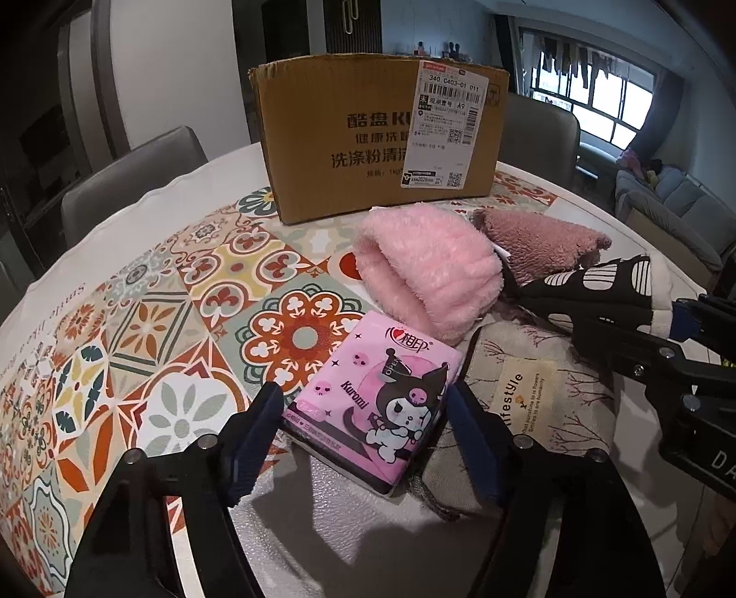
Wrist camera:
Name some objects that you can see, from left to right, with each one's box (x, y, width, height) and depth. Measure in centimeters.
brown cardboard box: [249, 54, 259, 170], 18.8 cm
pink fluffy headband: [353, 204, 150, 141], 12.4 cm
beige fabric pouch: [410, 312, 205, 207], 11.5 cm
pink towel: [472, 208, 139, 76], 12.6 cm
gray chair: [499, 93, 81, 96], 35.7 cm

